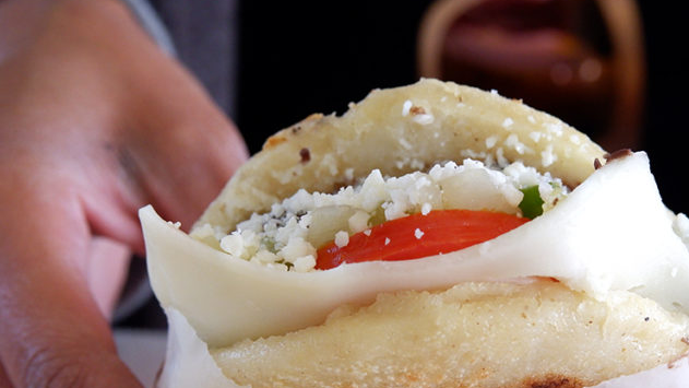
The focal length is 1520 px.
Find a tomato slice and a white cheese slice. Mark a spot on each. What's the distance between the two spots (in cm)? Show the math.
Tomato slice: pixel (420, 237), depth ~ 28.7 cm
White cheese slice: pixel (542, 247), depth ~ 28.1 cm
Offset in the image plane ~ 2.3 cm
Depth offset = 28.7 - 28.1 = 0.6 cm
Distance = sqrt(offset in the image plane**2 + depth offset**2) = sqrt(2.3**2 + 0.6**2) = 2.4 cm
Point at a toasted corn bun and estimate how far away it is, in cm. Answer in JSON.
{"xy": [465, 347], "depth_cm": 28.2}
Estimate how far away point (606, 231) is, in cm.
28.7
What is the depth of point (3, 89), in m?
0.413
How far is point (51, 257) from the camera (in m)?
0.362
